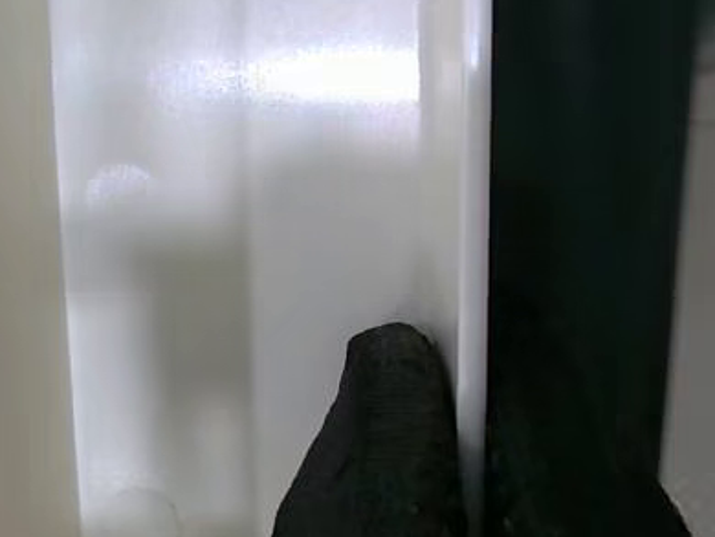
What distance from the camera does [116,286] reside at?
0.413 ft

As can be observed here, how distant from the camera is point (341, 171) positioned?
0.391 ft

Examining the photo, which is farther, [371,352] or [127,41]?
[127,41]

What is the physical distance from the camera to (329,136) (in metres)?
0.119

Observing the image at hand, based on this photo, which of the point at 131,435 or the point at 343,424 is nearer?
the point at 343,424

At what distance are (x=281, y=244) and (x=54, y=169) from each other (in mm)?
41

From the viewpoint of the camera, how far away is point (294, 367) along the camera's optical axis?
4.81 inches

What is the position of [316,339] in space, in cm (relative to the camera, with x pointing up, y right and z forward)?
(-1.2, -0.7, 12.1)

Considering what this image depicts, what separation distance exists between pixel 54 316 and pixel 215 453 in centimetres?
3.6

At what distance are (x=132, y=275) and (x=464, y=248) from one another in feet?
0.224

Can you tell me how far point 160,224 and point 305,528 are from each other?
0.074 meters

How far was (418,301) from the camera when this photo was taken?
0.110 m

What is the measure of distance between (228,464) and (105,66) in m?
0.068

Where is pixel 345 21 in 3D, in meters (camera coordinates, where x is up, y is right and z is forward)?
(0.039, -0.002, 0.119)

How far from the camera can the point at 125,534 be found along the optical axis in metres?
0.132

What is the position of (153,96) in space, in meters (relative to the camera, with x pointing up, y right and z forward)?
(0.028, -0.033, 0.122)

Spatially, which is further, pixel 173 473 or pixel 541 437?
pixel 173 473

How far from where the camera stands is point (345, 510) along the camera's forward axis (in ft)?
0.203

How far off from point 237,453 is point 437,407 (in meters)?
0.063

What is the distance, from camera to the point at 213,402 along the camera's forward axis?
12.5 centimetres

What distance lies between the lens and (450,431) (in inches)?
2.75
